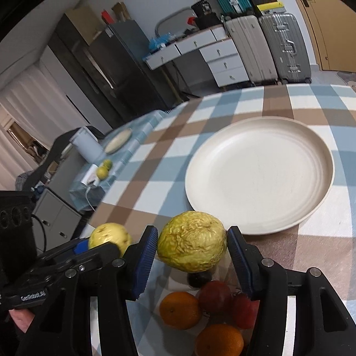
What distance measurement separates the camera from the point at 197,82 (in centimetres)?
246.3

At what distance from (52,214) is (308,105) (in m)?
1.51

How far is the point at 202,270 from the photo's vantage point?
0.357 ft

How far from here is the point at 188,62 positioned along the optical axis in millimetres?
2215

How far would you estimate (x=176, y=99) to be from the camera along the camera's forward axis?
249.5cm

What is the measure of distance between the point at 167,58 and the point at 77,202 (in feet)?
6.25

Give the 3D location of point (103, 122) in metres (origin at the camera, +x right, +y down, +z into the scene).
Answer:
(-1.613, -1.208, 3.272)

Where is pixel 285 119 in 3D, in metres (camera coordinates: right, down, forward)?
(0.168, -0.097, 0.217)

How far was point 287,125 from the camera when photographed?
0.22 metres

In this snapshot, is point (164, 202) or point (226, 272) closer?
point (226, 272)

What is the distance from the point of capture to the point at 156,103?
2397 mm

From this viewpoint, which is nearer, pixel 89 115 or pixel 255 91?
pixel 255 91

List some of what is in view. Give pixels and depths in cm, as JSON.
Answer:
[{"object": "wrinkled yellow-green fruit", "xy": [191, 242], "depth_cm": 10.6}, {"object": "small dark fruit", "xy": [198, 279], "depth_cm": 14.8}, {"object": "white kettle", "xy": [87, 146], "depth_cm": 103.4}, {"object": "wide cream plate", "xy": [261, 174], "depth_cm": 21.2}]

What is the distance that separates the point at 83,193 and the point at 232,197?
3.055 ft

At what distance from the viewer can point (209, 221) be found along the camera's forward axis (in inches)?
4.58

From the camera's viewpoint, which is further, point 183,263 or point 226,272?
point 226,272

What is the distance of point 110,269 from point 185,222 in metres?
0.06

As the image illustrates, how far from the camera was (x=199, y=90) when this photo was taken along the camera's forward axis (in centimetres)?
244.6
